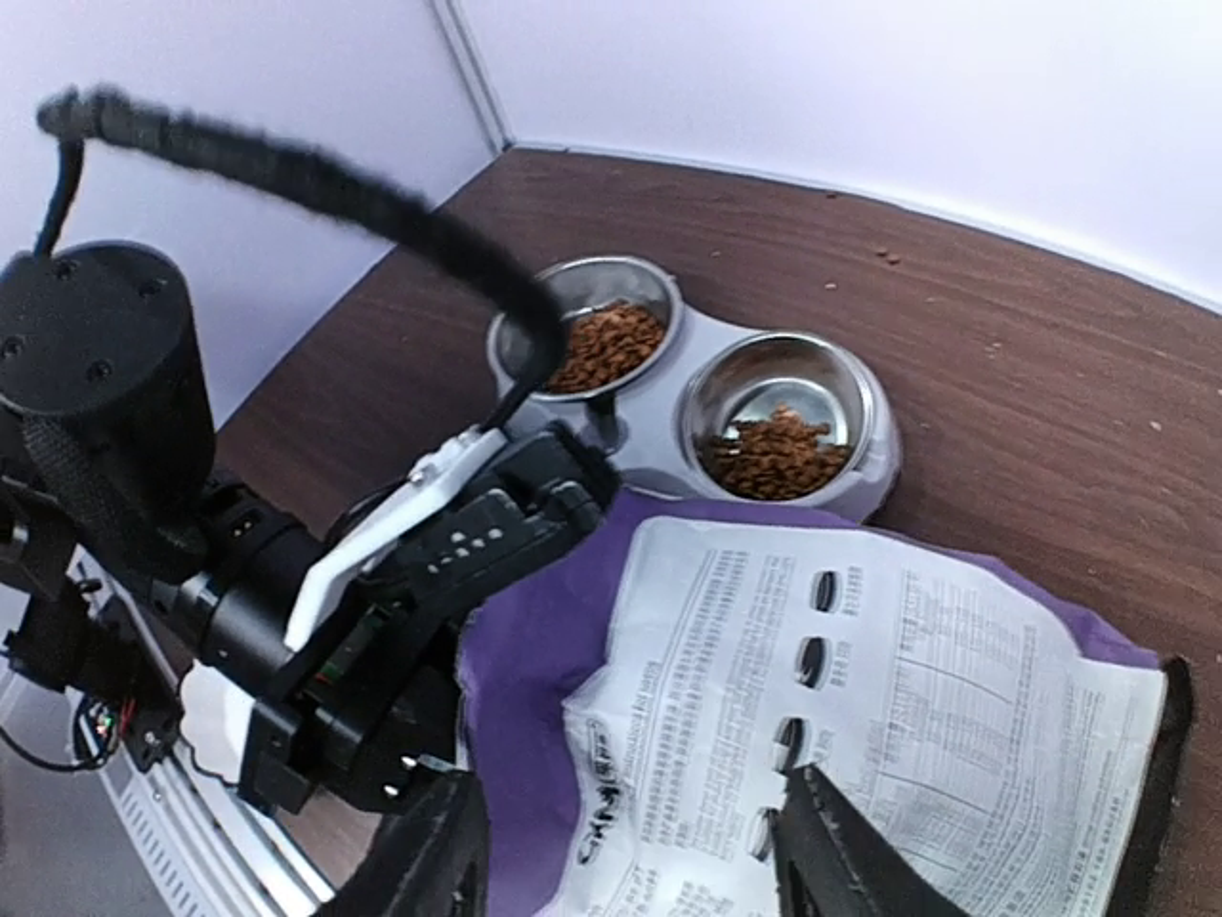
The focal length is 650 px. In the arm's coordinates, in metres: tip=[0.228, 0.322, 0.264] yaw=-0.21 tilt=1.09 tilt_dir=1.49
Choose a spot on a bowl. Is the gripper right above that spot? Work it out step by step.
Bowl: pixel (795, 371)
Going straight down, the gripper lands at: (713, 836)
Offset right in the image ≈ 0.062 m
Offset up in the image ≈ 0.281 m
Image right, in the arm's axes = (cos(yaw), sin(yaw)) = (cos(-0.21), sin(-0.21)) = (0.978, -0.208)
Image up, in the arm's axes = (-sin(yaw), cos(yaw)) = (0.208, 0.978)
Move = offset right × image right + offset up × image up = 0.062 × (0.978, -0.208) + 0.281 × (0.208, 0.978) = (0.119, 0.262) m
Target = tip + move = (0.228, 0.322) + (0.119, 0.262) = (0.347, 0.584) m
Distance to move = √(0.119² + 0.262²) = 0.288 m
Lined up (within 0.02 m)? 0.288 ≥ 0.02, so no
